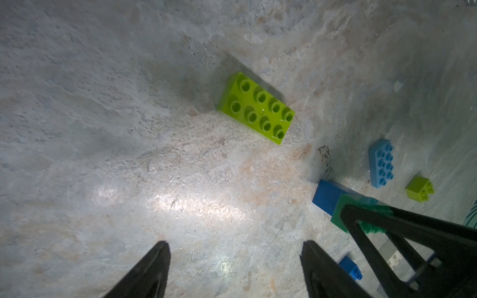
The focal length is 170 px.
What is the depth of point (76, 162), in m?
0.121
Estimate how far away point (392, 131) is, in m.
0.247
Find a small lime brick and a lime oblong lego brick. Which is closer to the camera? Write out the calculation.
Small lime brick: pixel (419, 187), depth ≈ 29.2 cm
Lime oblong lego brick: pixel (247, 102), depth ≈ 13.6 cm
Comparison: 13.6 < 29.2
Closer: lime oblong lego brick
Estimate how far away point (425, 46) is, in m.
0.224
